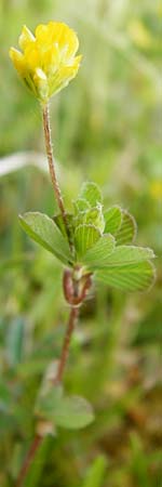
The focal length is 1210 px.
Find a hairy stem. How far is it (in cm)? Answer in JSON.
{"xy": [53, 167], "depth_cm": 12.5}
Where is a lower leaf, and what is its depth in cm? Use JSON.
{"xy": [129, 276], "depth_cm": 14.1}
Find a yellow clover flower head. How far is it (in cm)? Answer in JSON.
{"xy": [46, 58], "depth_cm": 12.3}
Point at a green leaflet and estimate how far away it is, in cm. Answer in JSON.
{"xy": [129, 255], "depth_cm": 13.0}
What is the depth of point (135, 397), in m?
0.187
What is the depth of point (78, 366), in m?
0.186
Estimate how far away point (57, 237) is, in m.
0.132
